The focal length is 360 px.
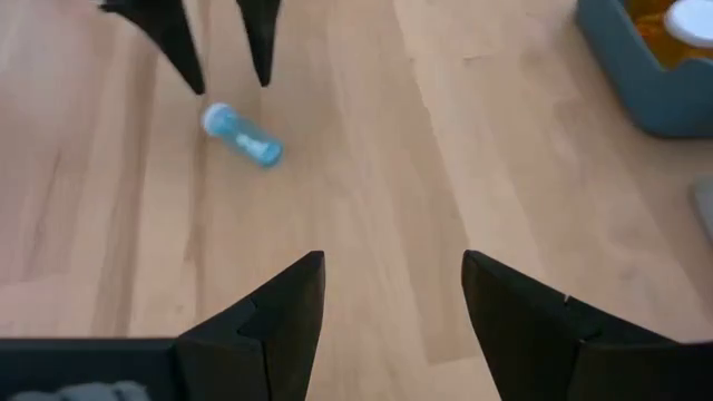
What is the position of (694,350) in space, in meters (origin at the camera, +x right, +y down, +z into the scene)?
(0.037, 0.016, 0.040)

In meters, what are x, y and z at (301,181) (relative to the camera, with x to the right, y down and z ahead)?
(-0.044, -0.017, 0.280)

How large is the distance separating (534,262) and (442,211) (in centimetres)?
7.2

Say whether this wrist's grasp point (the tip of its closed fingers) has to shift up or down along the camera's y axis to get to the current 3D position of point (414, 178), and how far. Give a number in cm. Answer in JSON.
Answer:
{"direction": "up", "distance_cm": 3.7}

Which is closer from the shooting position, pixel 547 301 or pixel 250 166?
pixel 547 301

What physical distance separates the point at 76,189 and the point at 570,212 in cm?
37.8

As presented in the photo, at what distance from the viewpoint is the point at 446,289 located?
243mm

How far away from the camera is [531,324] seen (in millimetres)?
70

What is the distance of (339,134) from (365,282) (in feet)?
0.410

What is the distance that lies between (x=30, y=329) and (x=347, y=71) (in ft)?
0.992

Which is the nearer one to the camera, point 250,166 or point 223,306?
point 223,306

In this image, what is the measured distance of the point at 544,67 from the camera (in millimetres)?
331

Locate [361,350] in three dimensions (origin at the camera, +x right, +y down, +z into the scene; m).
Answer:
(0.002, 0.093, 0.226)

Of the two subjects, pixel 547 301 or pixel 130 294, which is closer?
pixel 547 301

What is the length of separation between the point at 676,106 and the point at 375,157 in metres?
0.222

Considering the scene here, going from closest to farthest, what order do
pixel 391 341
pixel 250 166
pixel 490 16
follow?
pixel 391 341
pixel 250 166
pixel 490 16

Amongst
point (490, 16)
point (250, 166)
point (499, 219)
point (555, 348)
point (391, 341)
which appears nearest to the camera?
point (555, 348)

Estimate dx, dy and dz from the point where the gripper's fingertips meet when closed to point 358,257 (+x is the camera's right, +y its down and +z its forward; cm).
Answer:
(-1.0, 2.0, 14.4)

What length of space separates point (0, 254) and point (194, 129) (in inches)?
6.29

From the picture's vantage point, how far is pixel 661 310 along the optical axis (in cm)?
23.5

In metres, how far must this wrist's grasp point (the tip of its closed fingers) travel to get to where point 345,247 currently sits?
0.149

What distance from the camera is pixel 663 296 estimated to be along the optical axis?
0.239m

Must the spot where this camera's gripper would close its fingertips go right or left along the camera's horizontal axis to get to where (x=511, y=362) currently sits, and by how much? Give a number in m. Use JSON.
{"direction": "right", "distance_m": 0.023}

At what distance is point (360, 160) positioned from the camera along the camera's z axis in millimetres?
288

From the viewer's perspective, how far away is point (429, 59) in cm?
33.6

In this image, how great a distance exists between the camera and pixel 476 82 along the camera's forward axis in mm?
323

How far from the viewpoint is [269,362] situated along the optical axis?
60 mm
